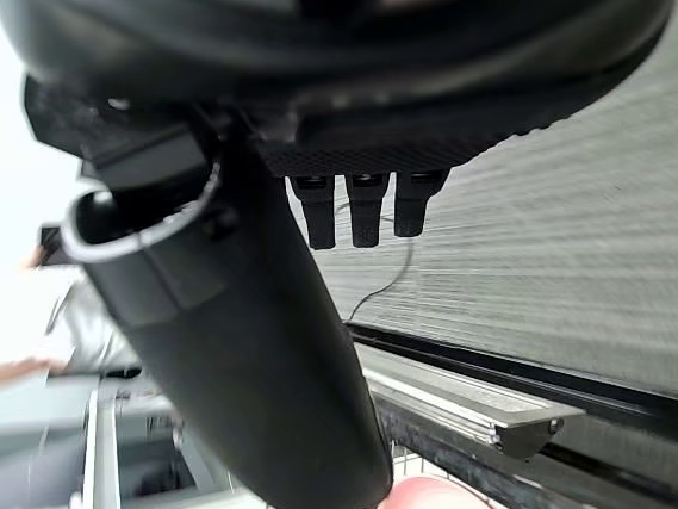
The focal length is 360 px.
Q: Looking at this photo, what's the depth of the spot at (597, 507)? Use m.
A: 0.15 m
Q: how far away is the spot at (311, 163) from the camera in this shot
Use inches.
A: 3 in
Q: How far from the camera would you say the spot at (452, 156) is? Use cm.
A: 8 cm
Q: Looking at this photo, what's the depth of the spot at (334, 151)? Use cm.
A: 7 cm
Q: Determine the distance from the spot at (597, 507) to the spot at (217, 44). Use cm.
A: 21 cm
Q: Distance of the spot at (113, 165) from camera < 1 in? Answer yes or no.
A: no
